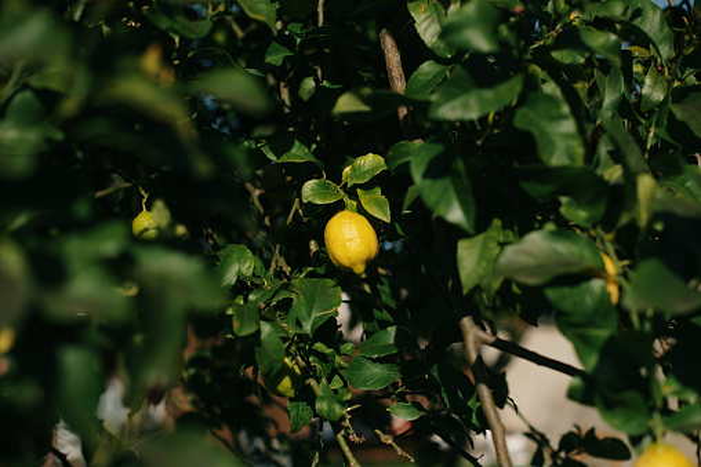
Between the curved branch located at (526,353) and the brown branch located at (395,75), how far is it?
Roughly 42.9 centimetres in a straight line.
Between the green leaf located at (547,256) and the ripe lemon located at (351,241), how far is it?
Roughly 37.1 centimetres in a straight line.
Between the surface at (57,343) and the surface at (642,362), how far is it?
Roughly 55.9 centimetres in a straight line.
